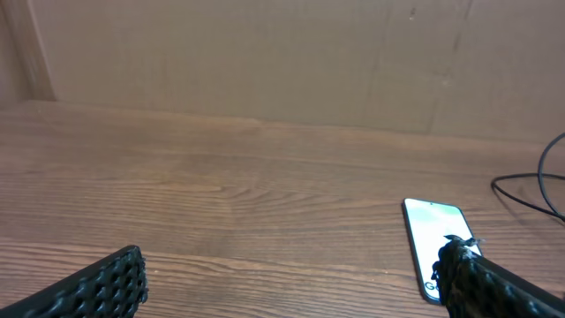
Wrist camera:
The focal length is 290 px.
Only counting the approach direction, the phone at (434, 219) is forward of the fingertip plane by 225 millimetres.
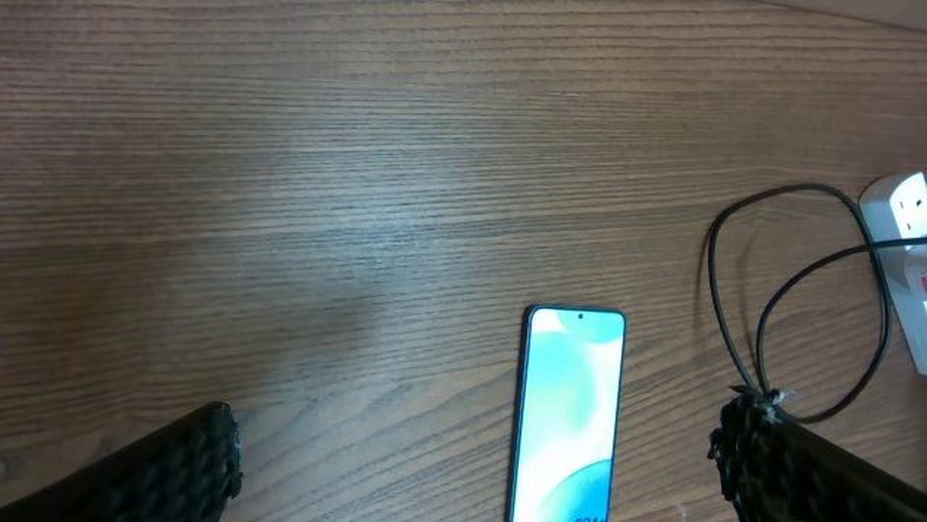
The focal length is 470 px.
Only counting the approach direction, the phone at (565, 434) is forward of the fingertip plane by 154 millimetres.
